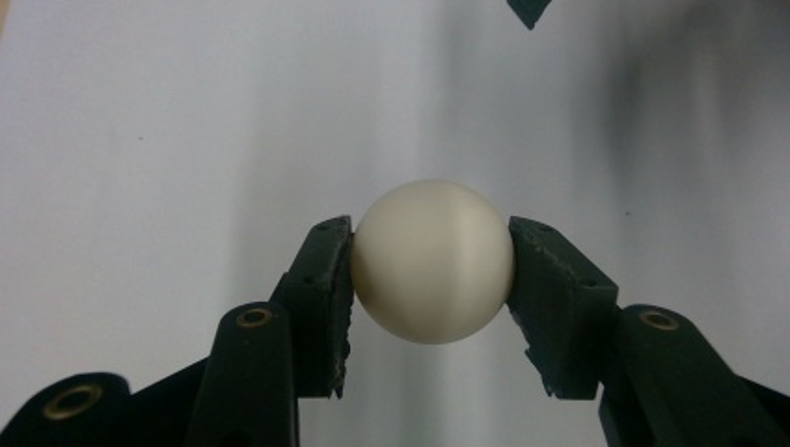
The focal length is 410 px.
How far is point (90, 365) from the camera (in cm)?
21.8
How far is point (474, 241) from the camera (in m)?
0.078
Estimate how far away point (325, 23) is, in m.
0.230
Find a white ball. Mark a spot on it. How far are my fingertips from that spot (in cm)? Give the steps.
Where the fingertips would meet: pixel (429, 250), depth: about 11.4 cm
White ball: pixel (431, 250), depth: about 7.6 cm
Forward = object depth - fingertip depth = 7.6 - 11.4 = -3.8 cm
Right of the fingertips: about -0.3 cm
Down from the fingertips: about -0.2 cm
Total distance = sqrt(forward^2 + right^2 + down^2) = sqrt((-3.8)^2 + (-0.3)^2 + (-0.2)^2) = 3.8 cm
